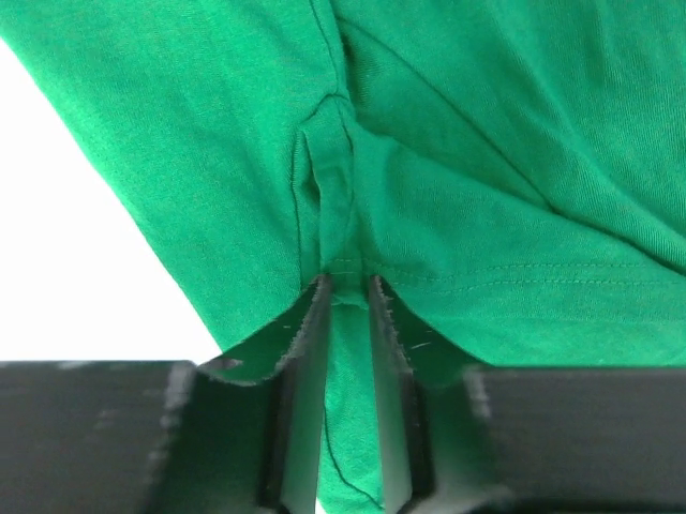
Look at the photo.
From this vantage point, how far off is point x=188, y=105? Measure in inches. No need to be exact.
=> Approximately 5 inches.
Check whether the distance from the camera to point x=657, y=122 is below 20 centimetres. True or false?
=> True.
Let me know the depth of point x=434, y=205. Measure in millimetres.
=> Roughly 140 millimetres.
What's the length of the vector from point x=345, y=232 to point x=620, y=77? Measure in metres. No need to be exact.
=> It's about 0.10 metres.
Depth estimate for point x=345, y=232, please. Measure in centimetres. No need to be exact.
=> Roughly 14 centimetres.
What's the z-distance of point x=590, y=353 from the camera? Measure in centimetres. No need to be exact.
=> I'd say 17 centimetres.
